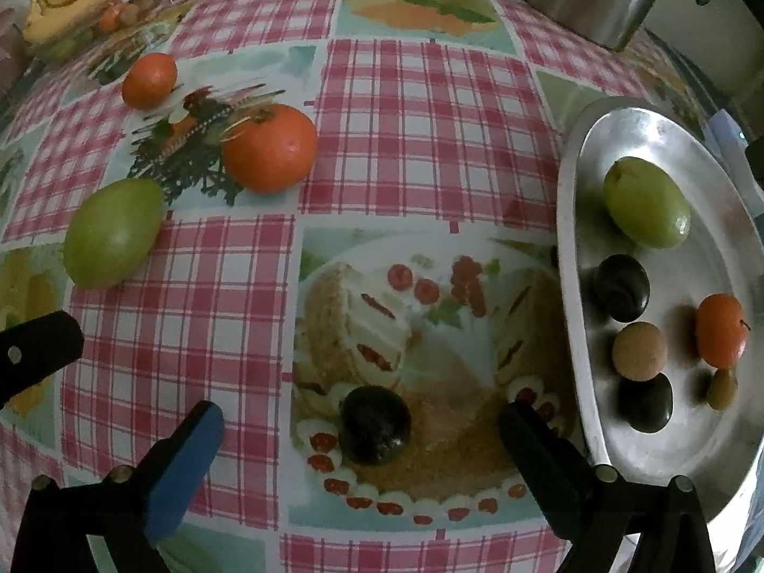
> Viewing this photo the right way up, on which side of the loose green fruit @ column 112, row 232 does the dark round fruit @ column 376, row 425 appear: right or left?
Right
> Treated as a south-up map, would the dark round fruit @ column 376, row 425 lie to the north of the loose green fruit @ column 112, row 232?
Yes
> Which of the loose green fruit @ column 112, row 232 or the dark round fruit @ column 376, row 425 survives longer if the picture is cropped upward from its bottom?
The loose green fruit
> A cursor meant for the dark round fruit @ column 376, row 425 was placed on the loose green fruit @ column 112, row 232 by mistake. Which direction, as seen in this photo, corrects it: left or right?
Right
